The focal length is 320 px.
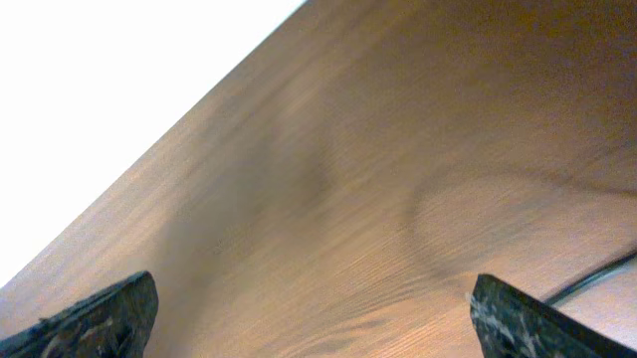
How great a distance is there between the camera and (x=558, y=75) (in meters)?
0.308

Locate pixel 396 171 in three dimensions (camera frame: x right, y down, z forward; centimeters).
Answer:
(8.9, -0.7, 35.5)

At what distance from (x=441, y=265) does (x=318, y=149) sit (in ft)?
0.637

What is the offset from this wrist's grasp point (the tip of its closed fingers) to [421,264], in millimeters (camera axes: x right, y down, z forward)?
(105, 51, 225)

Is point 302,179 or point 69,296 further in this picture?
point 69,296

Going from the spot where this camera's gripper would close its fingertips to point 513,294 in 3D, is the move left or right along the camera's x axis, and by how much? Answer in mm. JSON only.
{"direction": "right", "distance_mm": 48}

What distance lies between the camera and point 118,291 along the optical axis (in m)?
0.079

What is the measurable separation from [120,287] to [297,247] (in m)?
0.312

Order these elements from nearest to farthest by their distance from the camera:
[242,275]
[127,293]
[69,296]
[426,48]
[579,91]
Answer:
[127,293]
[579,91]
[426,48]
[242,275]
[69,296]

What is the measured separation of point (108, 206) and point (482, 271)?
23.23 inches

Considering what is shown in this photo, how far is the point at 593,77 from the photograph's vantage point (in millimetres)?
295

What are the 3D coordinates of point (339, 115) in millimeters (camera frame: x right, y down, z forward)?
(30, -77, 406)

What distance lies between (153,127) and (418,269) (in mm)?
462

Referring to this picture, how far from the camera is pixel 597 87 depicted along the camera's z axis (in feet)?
0.957

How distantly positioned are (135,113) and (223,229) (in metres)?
0.234

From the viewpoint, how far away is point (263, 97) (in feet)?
1.543

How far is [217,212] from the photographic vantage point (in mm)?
455

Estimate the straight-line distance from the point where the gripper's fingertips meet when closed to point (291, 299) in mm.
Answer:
298

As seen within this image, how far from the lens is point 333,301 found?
1.147 ft

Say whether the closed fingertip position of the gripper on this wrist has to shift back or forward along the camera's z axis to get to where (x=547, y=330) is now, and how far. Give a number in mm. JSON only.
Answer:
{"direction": "back", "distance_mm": 29}

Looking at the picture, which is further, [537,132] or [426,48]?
[426,48]

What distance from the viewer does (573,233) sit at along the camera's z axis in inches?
10.74

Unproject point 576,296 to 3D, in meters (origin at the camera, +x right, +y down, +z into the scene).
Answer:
(0.213, 0.098, 0.261)

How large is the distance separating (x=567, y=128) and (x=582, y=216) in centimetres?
8.1

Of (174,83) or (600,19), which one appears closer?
(600,19)

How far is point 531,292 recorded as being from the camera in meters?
0.275

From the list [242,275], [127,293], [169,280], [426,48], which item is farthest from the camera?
[169,280]
